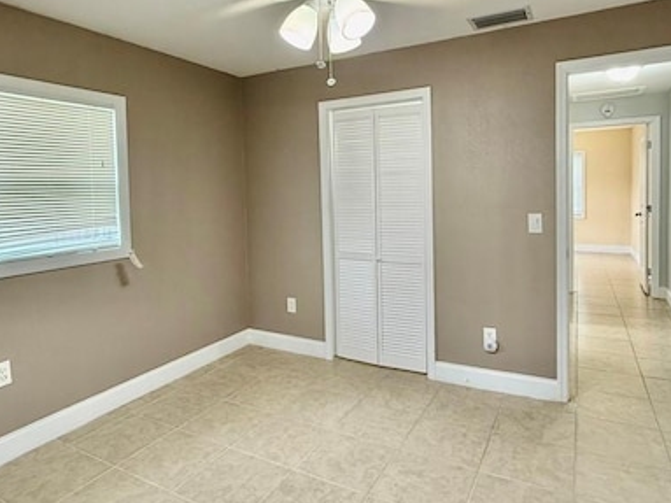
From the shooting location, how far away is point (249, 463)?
238 centimetres

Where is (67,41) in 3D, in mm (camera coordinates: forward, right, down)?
(2511, -1539, -1211)

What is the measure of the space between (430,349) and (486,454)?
0.98m

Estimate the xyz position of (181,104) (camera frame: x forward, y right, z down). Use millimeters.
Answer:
(3266, -1131, -1087)

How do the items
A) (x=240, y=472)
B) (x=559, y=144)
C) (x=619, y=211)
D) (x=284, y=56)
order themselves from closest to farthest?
1. (x=240, y=472)
2. (x=559, y=144)
3. (x=284, y=56)
4. (x=619, y=211)

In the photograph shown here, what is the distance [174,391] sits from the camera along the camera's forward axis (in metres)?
3.20

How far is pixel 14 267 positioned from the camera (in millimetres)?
2371

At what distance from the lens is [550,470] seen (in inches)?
90.1

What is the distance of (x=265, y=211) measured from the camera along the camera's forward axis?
390 centimetres

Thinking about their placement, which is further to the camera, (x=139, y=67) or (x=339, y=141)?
(x=339, y=141)

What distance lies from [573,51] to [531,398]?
2120mm

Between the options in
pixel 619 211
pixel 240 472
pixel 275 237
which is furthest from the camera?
pixel 619 211

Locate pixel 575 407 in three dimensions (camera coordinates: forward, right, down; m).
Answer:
(2.88, 1.42, 0.91)

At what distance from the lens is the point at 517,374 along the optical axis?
3.07 metres

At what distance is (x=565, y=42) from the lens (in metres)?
2.65

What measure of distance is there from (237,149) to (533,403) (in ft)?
9.34

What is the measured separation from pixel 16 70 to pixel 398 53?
91.1 inches

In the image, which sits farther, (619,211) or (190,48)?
(619,211)

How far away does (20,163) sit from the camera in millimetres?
2329

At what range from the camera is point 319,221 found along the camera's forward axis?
12.0 ft

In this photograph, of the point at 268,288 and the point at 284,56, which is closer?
the point at 284,56

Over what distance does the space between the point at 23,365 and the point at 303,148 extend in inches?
90.7

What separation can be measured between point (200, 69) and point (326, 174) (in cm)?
126
